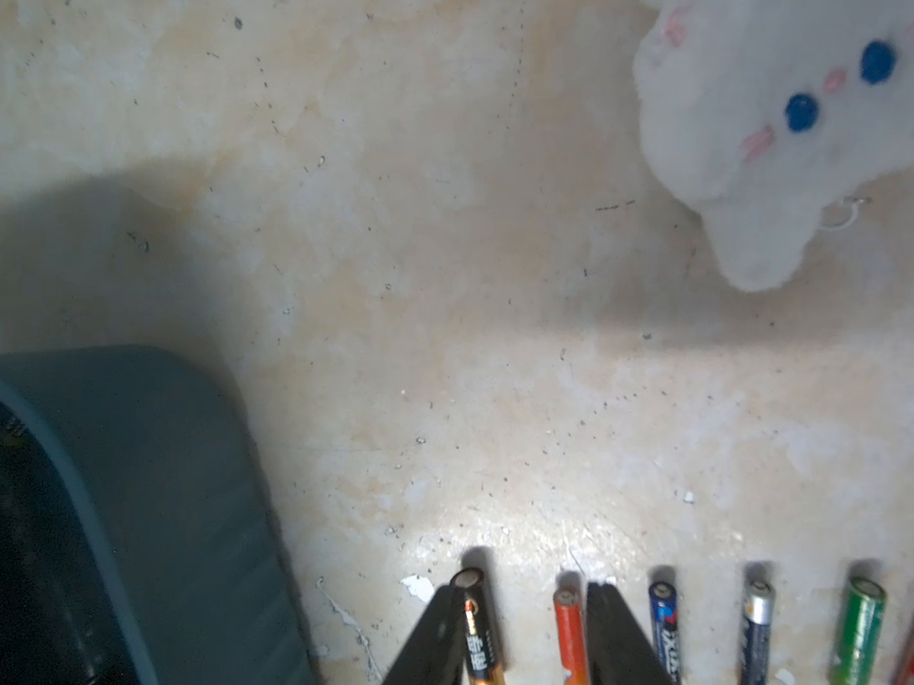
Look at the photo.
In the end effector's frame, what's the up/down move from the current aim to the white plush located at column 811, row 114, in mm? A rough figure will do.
Up by 92 millimetres
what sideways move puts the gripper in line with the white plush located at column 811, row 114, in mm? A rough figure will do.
Right by 61 millimetres
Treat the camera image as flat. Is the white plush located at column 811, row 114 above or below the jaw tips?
Above
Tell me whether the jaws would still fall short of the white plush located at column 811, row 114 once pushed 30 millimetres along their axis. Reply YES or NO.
YES
